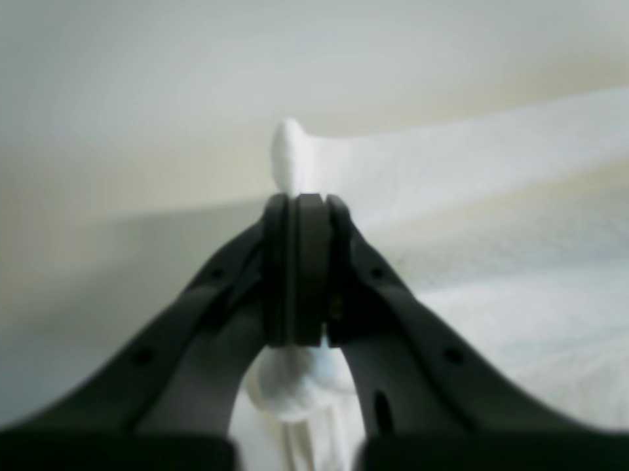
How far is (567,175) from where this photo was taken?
0.197 m

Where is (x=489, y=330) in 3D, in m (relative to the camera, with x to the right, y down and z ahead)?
(0.088, 0.048, 0.182)

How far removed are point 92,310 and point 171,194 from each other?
0.266 ft

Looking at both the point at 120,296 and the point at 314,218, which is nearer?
the point at 314,218

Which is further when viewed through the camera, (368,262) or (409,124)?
(409,124)

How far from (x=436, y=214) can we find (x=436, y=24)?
0.138 metres

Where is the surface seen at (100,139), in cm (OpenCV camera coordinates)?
(-14.1, -6.4, 23.0)

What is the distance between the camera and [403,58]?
0.234 m

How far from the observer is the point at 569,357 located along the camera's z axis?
0.177 meters

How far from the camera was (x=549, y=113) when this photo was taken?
207mm

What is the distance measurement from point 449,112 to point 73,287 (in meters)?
0.249

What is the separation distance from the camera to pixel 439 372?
58 millimetres

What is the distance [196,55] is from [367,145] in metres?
0.139

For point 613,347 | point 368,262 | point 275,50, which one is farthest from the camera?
point 275,50

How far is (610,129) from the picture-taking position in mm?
199

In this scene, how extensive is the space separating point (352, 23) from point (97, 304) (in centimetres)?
24.1

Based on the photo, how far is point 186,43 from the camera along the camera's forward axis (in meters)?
0.247

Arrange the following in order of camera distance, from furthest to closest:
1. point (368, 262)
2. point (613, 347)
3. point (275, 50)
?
point (275, 50) > point (613, 347) > point (368, 262)

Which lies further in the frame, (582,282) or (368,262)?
(582,282)

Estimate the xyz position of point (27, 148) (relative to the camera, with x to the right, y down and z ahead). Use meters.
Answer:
(-0.193, -0.058, 0.232)

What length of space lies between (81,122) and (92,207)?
0.064 meters

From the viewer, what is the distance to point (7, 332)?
0.643 ft

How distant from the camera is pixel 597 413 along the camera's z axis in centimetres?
16.9
